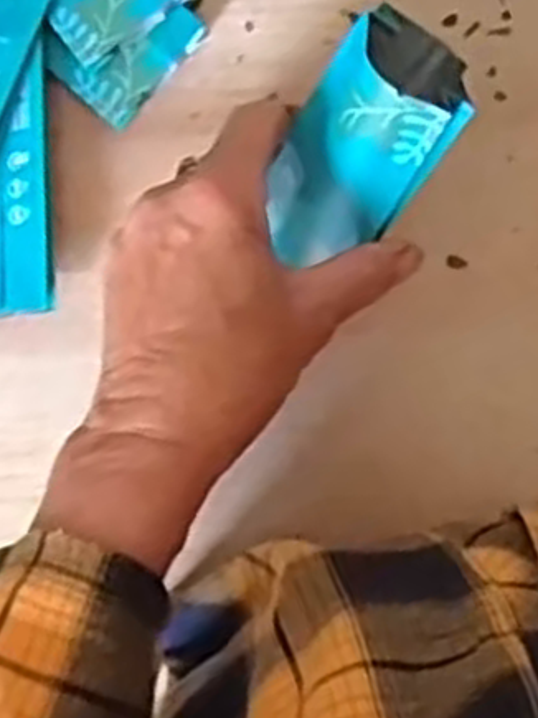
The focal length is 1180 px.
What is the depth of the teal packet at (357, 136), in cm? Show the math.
Edge pixels: (435, 36), (283, 263)
True span ≈ 9.3 cm
Span in the image = √((435 − 283)² + (263 − 36)²) = 273 px
Depth = focal length × true span ÷ span in the image = 1180 × 9.3 ÷ 273 = 40.2 cm
